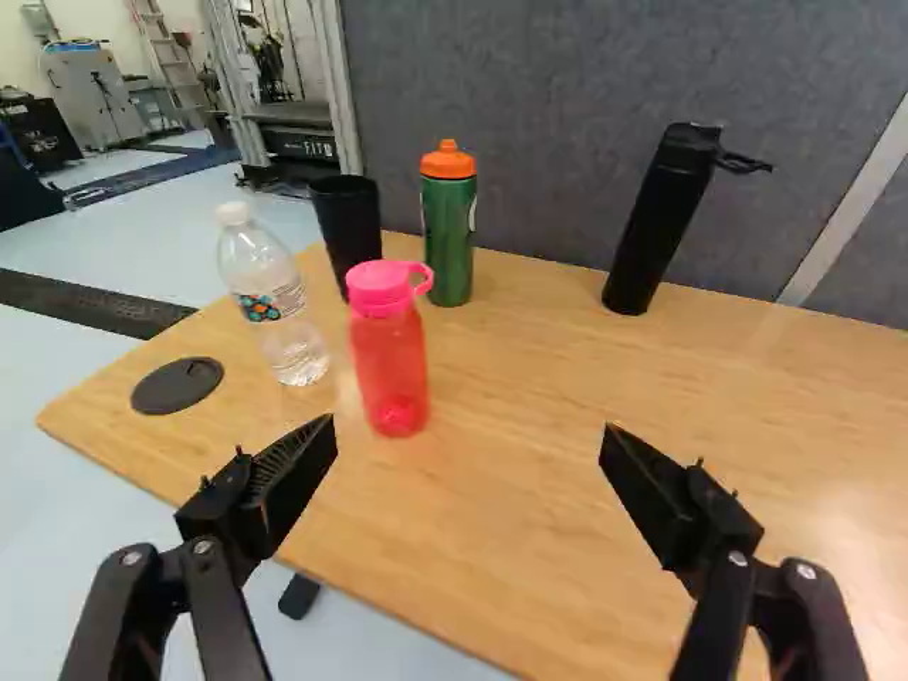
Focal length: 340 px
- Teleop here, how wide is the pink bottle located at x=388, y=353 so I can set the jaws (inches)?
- ~2.4 inches
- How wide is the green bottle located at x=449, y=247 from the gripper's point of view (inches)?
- ~2.8 inches
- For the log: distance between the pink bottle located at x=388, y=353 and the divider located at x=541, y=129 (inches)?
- ~20.1 inches
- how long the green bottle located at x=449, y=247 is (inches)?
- ~8.8 inches
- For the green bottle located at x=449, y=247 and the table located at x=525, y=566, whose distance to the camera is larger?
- the green bottle
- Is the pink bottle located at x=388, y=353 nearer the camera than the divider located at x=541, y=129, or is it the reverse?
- the pink bottle
